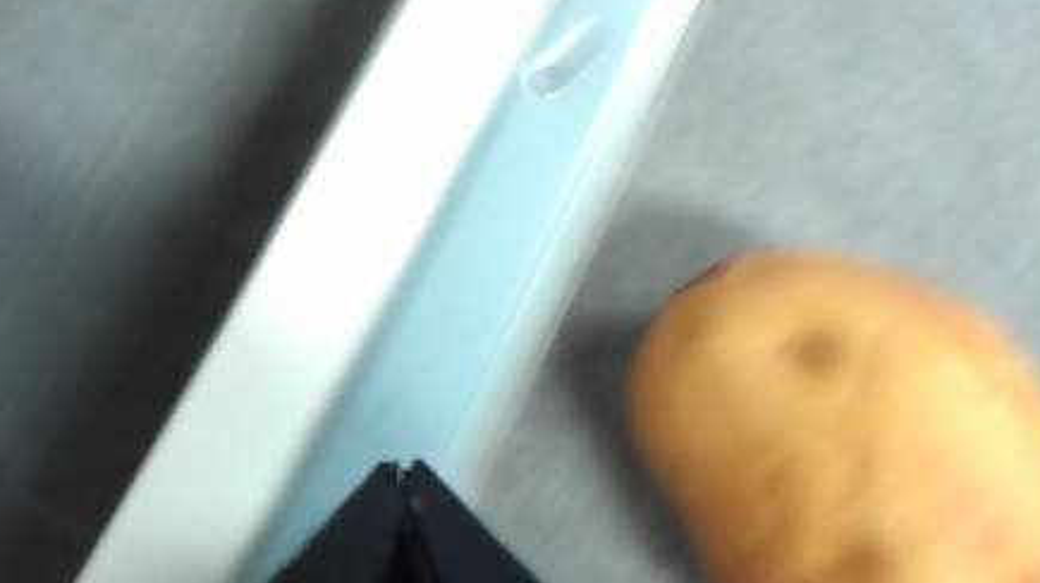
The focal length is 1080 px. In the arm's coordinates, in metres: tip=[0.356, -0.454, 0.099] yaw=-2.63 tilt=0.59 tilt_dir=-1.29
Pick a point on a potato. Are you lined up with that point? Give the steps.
Potato: pixel (876, 479)
Spot straight below the gripper: (344, 532)
Error right in the picture ≈ 0.081 m
Error up in the picture ≈ 0.008 m
Picture right, in the arm's axes = (cos(yaw), sin(yaw)) = (cos(-2.63), sin(-2.63)) = (-0.872, -0.490)
Picture up, in the arm's axes = (-sin(yaw), cos(yaw)) = (0.490, -0.872)
Move = error right × picture right + error up × picture up = 0.081 × (-0.872, -0.490) + 0.008 × (0.490, -0.872) = (-0.067, -0.047) m
Goal = tip + move = (0.356, -0.454) + (-0.067, -0.047) = (0.289, -0.501) m
Length of the move = √((-0.067)² + (-0.047)²) = 0.082 m
Lined up (within 0.02 m)? 0.082 ≥ 0.02, so no
